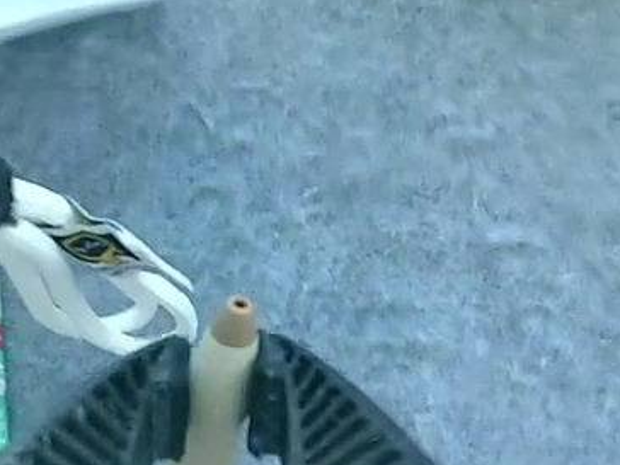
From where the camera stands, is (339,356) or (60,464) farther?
(339,356)

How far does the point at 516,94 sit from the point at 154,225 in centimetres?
12.9

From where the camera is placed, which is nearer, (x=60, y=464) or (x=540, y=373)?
(x=60, y=464)

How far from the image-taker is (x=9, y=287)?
268mm

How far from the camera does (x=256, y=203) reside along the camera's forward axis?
258 millimetres

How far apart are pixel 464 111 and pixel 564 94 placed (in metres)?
0.031

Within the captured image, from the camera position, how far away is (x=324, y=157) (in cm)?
25.7

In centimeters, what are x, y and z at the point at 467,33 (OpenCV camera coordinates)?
(5.2, -6.7, 25.9)

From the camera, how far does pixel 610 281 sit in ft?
0.773

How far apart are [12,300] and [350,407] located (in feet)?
0.627

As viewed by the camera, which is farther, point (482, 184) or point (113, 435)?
point (482, 184)

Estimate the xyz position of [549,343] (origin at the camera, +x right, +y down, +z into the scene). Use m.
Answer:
(0.071, 0.033, 0.235)

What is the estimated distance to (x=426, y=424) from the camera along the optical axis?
23.5 cm

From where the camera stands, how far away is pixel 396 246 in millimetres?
247

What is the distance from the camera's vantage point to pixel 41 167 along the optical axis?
277 mm

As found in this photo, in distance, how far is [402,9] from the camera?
264 mm

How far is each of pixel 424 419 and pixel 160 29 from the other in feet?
0.539

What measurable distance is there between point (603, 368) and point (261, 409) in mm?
144

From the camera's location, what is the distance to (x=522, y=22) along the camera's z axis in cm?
25.7

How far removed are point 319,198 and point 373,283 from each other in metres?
0.034

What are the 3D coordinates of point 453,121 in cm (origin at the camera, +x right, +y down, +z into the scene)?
(4.7, -3.6, 25.3)
